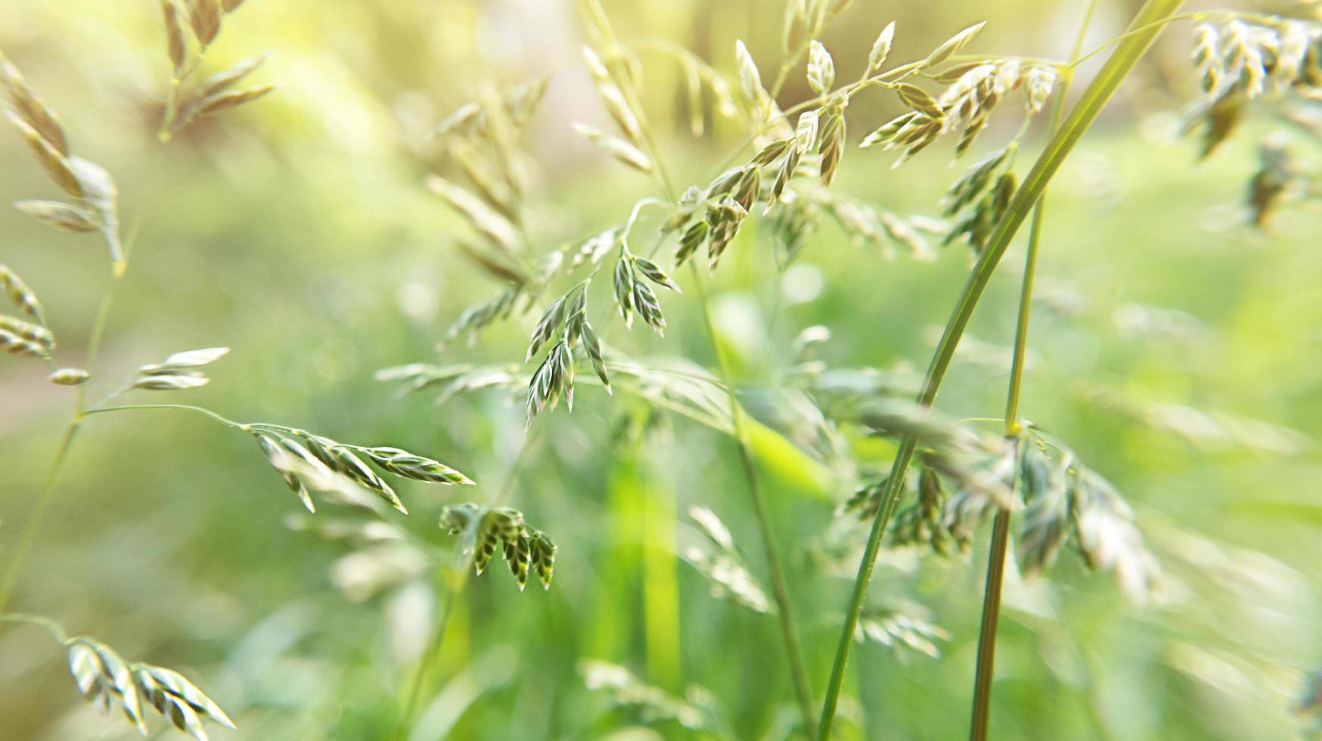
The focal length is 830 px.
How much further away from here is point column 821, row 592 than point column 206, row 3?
around 41mm

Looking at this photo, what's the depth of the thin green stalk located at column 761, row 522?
around 46mm

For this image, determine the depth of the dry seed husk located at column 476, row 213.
around 59mm

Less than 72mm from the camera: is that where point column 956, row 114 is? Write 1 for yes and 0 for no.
1

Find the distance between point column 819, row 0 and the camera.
around 44mm

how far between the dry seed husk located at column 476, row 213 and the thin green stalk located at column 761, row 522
around 30mm

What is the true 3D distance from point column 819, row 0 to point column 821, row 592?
around 57mm

